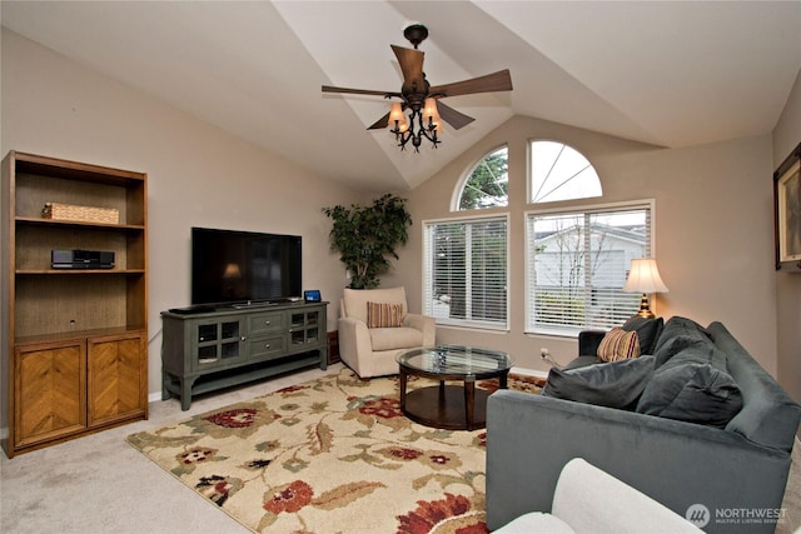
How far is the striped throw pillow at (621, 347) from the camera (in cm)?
293.0
